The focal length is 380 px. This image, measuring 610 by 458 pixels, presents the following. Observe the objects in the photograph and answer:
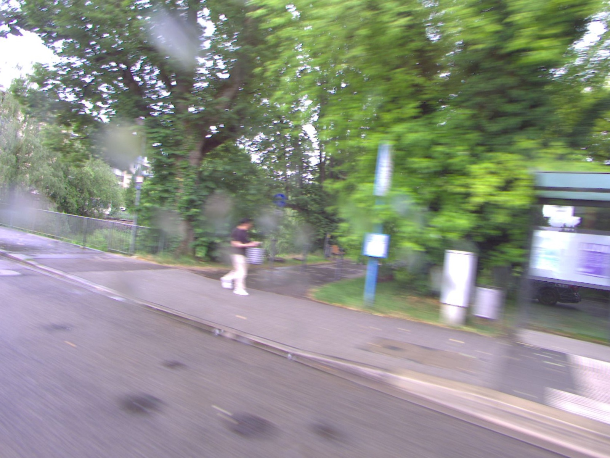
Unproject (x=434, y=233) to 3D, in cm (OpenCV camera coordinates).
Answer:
(261, 8, 752)

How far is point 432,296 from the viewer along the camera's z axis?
29.0 feet

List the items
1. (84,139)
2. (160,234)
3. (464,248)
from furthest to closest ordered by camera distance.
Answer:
(84,139), (160,234), (464,248)

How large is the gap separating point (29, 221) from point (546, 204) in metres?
18.5

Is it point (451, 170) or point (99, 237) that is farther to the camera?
point (99, 237)

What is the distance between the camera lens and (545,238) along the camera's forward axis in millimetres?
7307

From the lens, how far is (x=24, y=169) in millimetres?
47268

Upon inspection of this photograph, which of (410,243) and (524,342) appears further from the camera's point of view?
(410,243)

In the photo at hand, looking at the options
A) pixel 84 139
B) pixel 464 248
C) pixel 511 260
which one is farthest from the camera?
pixel 84 139

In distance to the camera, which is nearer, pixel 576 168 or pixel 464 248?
pixel 576 168

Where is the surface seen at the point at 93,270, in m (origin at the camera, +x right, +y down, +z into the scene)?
(-5.06, 0.96, 9.14)

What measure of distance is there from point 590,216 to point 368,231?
520cm

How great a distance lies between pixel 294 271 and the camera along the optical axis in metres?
14.1

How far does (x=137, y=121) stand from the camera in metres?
12.6

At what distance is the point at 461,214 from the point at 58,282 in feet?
28.1

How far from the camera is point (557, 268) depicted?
717 cm

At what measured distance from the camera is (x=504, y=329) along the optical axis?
7.01m

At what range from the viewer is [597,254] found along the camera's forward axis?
6.85m

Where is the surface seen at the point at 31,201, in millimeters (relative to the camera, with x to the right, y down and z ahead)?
(-37802, -3593, 53297)

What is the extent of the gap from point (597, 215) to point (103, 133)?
17.0m

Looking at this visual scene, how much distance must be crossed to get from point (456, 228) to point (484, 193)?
2.82 ft

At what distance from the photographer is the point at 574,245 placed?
23.1 feet

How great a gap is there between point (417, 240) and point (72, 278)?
774 centimetres
